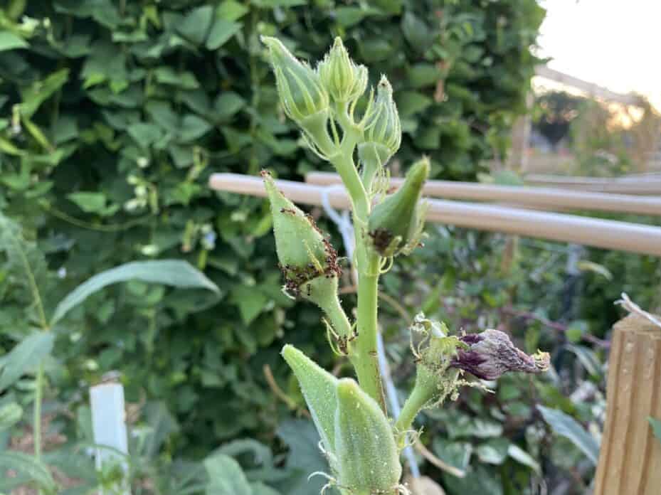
viewer distance to the leaf near (138, 273): 61.7 centimeters
lens-to-developing okra pod near (307, 260) distance: 32.7 centimeters
the spot at (200, 341) distance to camera: 89.1 centimeters
